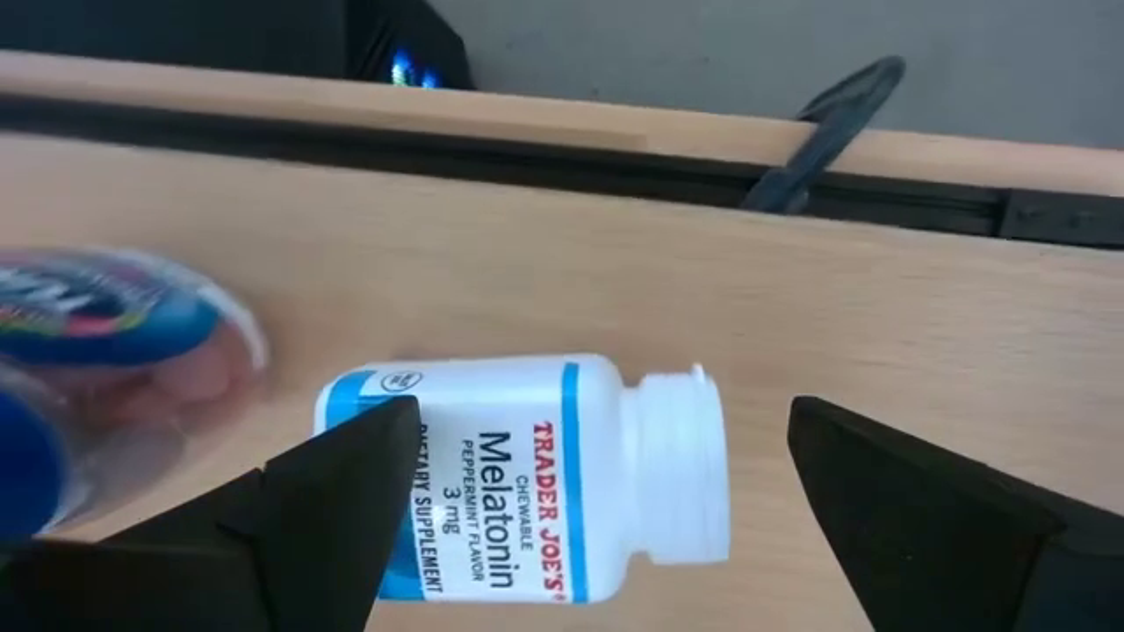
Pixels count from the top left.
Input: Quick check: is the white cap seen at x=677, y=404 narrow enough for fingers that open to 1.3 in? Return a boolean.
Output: True
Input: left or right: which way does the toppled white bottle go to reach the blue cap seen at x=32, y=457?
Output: left
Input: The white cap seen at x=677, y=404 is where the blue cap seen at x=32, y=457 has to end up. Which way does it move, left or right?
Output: right
